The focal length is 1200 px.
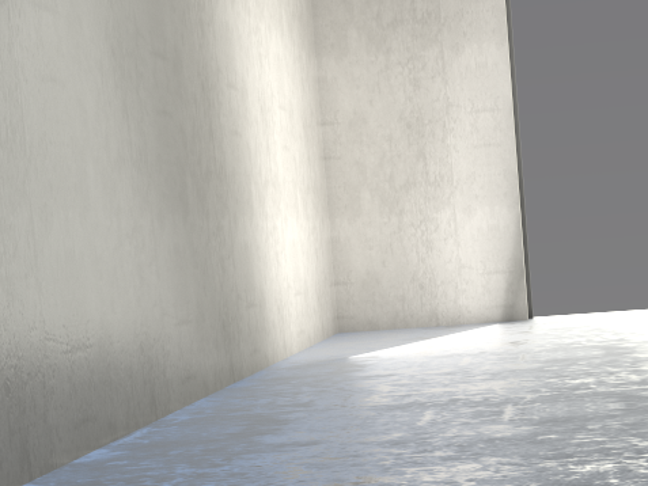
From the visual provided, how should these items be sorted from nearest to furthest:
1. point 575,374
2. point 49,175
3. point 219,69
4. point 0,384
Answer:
point 0,384
point 49,175
point 575,374
point 219,69

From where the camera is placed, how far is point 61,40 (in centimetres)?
372

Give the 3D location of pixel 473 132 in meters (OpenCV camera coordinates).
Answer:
(0.92, -0.68, 7.41)

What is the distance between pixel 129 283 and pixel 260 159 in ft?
6.58

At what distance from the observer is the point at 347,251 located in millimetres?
7576

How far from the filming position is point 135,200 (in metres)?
4.21

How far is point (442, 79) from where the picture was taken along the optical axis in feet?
24.4

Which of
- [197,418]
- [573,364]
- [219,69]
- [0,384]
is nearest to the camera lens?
[0,384]

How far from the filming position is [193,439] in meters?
3.73

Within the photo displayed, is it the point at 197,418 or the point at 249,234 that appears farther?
the point at 249,234

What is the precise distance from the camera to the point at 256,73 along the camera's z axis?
6056mm

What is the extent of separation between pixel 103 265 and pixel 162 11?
4.08 ft

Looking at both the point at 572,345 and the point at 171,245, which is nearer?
the point at 171,245

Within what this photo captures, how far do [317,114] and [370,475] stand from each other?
190 inches

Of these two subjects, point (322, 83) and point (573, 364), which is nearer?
point (573, 364)

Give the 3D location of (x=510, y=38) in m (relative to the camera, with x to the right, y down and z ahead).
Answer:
(1.16, -1.27, 7.47)

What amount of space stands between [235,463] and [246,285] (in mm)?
2351

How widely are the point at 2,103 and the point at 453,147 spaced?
4.46m

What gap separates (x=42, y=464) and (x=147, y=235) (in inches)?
46.0

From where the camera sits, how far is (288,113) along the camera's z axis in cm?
671

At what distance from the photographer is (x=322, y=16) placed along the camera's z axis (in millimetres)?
7583

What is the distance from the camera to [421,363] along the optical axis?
5365 millimetres

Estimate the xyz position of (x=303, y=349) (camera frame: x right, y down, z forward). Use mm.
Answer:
(-108, 582, 6594)
